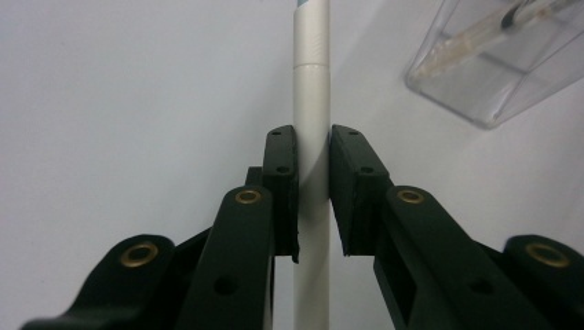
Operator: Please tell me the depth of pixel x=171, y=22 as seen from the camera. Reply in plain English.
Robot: In camera coordinates, pixel x=171, y=22 has a depth of 215 millimetres.
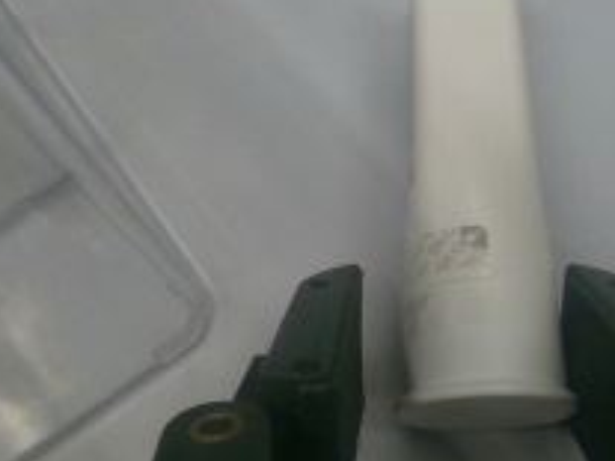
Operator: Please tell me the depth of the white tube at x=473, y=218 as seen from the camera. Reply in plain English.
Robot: In camera coordinates, the white tube at x=473, y=218 has a depth of 93 millimetres.
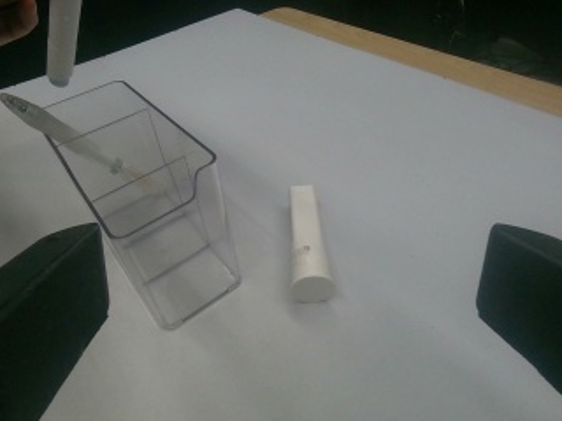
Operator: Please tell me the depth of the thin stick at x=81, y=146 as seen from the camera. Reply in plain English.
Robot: In camera coordinates, the thin stick at x=81, y=146 has a depth of 216 millimetres.
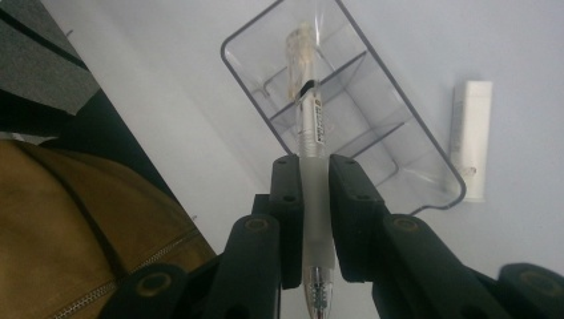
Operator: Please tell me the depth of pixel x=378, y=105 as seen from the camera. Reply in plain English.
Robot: In camera coordinates, pixel x=378, y=105 has a depth of 233 millimetres.
